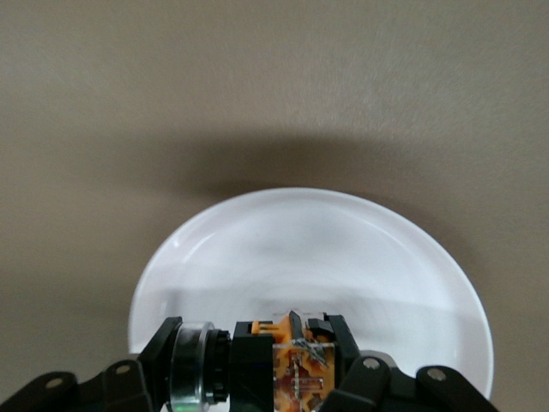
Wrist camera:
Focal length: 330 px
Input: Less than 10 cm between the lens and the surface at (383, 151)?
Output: no
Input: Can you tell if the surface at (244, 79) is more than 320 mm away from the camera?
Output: no
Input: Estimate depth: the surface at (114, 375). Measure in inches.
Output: Depth: 4.2 in.
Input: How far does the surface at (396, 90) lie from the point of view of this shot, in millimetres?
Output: The camera is 154 mm from the surface at (396, 90).
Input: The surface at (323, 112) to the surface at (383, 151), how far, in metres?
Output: roughly 0.035 m
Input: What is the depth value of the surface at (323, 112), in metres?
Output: The depth is 0.161 m.
